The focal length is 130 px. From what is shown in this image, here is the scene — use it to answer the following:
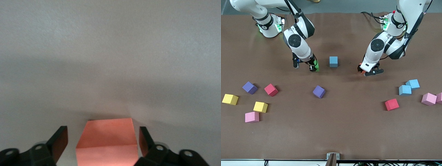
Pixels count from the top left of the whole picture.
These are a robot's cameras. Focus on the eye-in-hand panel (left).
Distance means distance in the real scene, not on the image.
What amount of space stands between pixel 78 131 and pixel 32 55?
124 millimetres

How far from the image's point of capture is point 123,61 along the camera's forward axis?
0.172 m

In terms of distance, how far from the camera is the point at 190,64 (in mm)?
168

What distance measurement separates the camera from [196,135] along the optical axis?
18.6cm

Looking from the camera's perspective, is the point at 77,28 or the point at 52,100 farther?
the point at 52,100

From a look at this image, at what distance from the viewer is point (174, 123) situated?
18.4cm

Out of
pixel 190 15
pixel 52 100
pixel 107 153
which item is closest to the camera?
pixel 107 153

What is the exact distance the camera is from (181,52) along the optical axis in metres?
0.166

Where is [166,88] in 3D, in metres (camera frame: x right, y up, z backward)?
(0.073, -0.005, -0.176)

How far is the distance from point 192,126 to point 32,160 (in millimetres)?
190

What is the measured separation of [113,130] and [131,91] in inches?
2.17

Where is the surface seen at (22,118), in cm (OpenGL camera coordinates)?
(-13.2, -5.0, -19.6)

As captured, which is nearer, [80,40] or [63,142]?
[63,142]

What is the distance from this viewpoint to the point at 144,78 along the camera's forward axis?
0.175 meters

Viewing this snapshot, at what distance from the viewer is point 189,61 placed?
0.549 feet

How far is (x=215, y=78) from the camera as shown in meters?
0.169

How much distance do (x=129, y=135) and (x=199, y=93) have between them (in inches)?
4.31

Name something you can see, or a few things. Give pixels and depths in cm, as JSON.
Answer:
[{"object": "orange block", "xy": [107, 142], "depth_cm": 14.0}]
